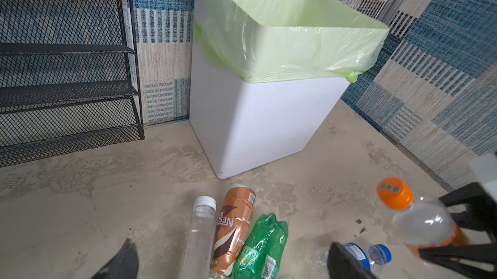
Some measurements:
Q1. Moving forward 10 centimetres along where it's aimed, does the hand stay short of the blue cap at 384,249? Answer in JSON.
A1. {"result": true}

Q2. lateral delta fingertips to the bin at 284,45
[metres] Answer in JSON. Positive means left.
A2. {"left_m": -0.070}

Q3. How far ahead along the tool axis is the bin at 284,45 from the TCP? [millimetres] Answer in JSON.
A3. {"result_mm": 220}

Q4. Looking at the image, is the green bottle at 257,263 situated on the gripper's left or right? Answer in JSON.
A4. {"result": "right"}

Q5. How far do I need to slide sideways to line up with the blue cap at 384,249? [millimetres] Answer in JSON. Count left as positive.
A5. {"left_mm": -292}

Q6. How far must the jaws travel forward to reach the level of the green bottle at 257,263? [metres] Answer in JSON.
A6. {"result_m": 0.152}

